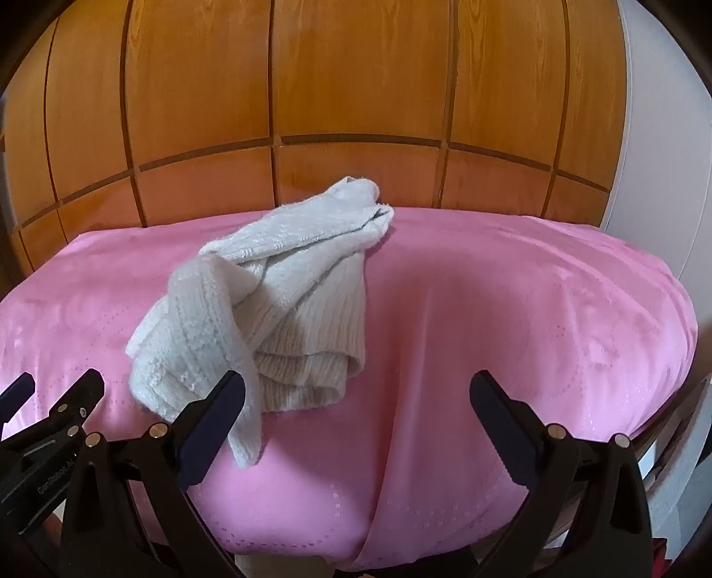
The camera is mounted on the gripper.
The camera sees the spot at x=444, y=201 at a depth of 616 millimeters.
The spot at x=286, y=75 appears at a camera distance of 401 millimeters.
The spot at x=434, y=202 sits 614 millimeters from the camera.
